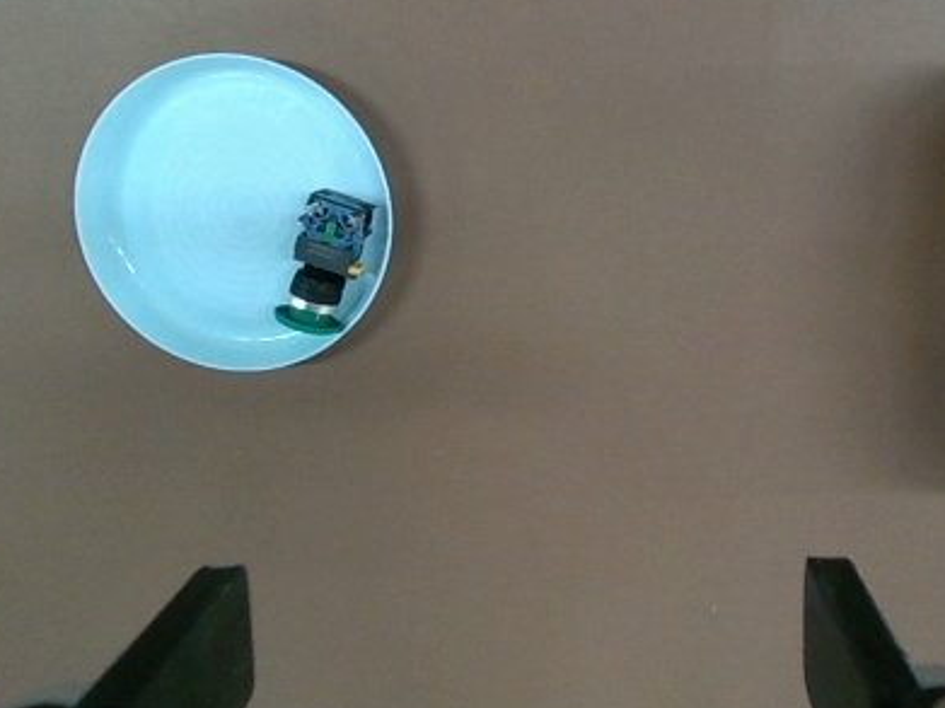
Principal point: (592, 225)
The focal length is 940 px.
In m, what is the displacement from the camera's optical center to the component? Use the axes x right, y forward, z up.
-0.149, 0.526, -0.021
